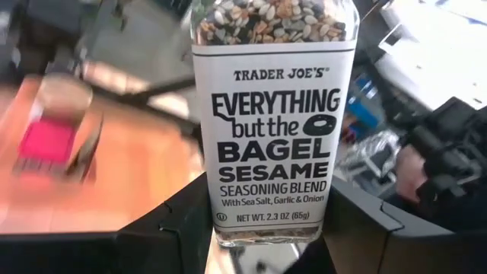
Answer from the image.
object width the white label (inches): 1.6
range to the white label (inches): 2.8
